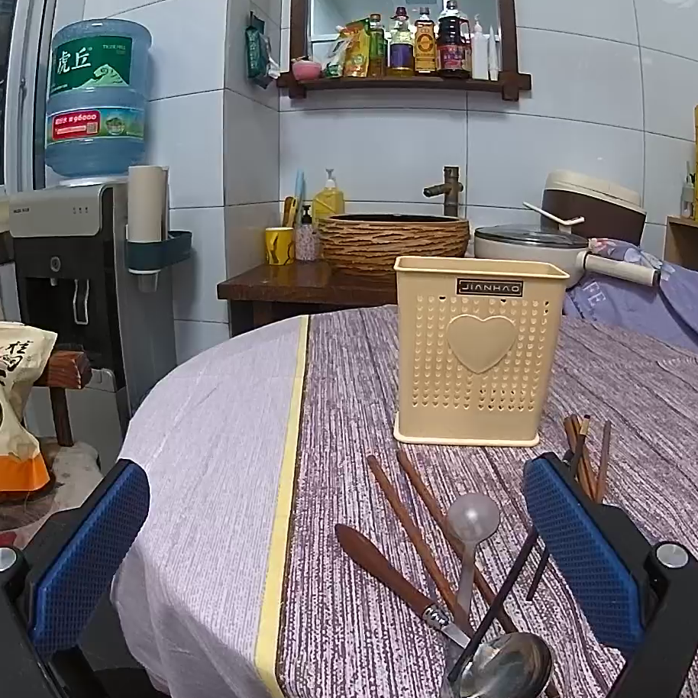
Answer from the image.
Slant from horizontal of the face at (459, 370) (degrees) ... 85
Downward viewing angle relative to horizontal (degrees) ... 20
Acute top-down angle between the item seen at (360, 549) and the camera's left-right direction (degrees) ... 55
